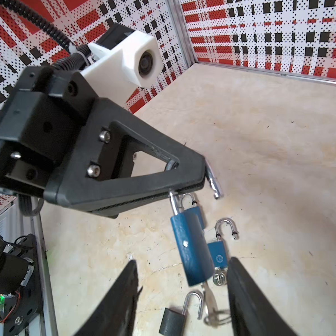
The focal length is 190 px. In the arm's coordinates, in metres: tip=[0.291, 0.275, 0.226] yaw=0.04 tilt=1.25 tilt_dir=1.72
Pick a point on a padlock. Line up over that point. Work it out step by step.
Padlock: at (191, 250)
Going straight down, the gripper lands at: (178, 271)
Error right in the picture ≈ 0.008 m
Error up in the picture ≈ 0.007 m
Picture right, in the arm's axes = (cos(yaw), sin(yaw)) = (cos(0.04), sin(0.04)) = (0.999, 0.040)
Picture up, in the arm's axes = (-sin(yaw), cos(yaw)) = (-0.040, 0.999)
Move = error right · picture right + error up · picture up = 0.008 · (0.999, 0.040) + 0.007 · (-0.040, 0.999) = (0.008, 0.007) m
Target = tip + move = (0.291, 0.275) + (0.008, 0.007) = (0.299, 0.282) m
Length of the move = √(0.008² + 0.007²) = 0.011 m
Already lined up (within 0.02 m)? 0.011 < 0.02, so yes
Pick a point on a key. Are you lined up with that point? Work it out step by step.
Key: at (210, 305)
Going straight down, the gripper lands at: (178, 271)
Error right in the picture ≈ -0.026 m (as if seen from straight overhead; perspective puts the point's pixel right of the landing spot)
Error up in the picture ≈ 0.018 m (as if seen from straight overhead; perspective puts the point's pixel below the landing spot)
Picture right, in the arm's axes = (cos(yaw), sin(yaw)) = (cos(0.04), sin(0.04)) = (0.999, 0.040)
Picture up, in the arm's axes = (-sin(yaw), cos(yaw)) = (-0.040, 0.999)
Move = error right · picture right + error up · picture up = -0.026 · (0.999, 0.040) + 0.018 · (-0.040, 0.999) = (-0.027, 0.017) m
Target = tip + move = (0.291, 0.275) + (-0.027, 0.017) = (0.264, 0.292) m
Length of the move = √((-0.027)² + 0.017²) = 0.032 m
Lined up (within 0.02 m)? 0.032 ≥ 0.02, so no
